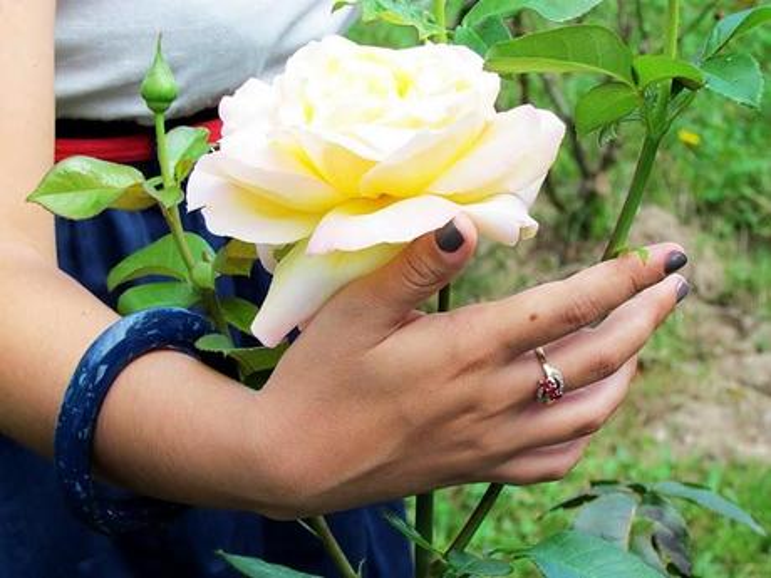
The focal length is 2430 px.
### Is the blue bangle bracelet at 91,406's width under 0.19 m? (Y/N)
Y

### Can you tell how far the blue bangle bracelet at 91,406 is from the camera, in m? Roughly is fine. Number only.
0.89

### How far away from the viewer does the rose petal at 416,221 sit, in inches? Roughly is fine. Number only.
31

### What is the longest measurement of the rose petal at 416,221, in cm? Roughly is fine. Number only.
7

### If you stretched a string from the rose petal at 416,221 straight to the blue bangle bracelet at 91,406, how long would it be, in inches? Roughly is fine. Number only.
6

